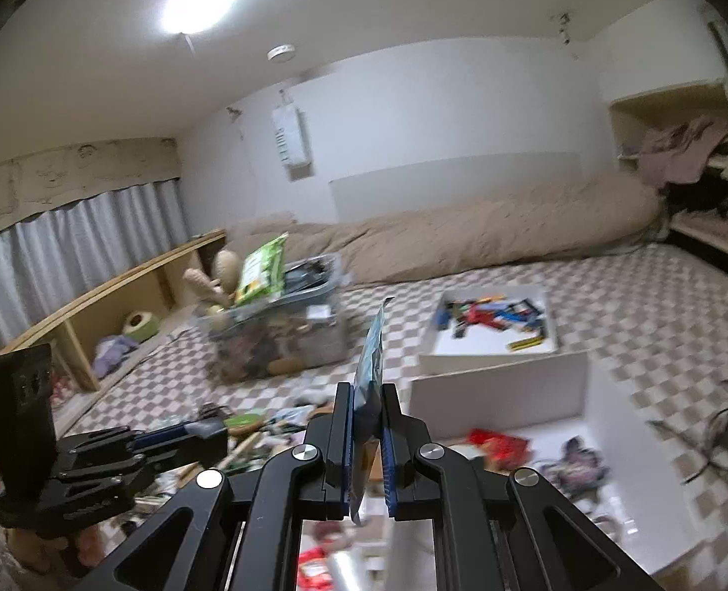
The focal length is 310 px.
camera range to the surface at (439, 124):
115.2 centimetres
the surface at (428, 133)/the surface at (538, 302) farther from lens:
the surface at (428, 133)
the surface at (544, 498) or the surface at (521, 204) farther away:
the surface at (521, 204)
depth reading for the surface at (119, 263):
106.9 centimetres
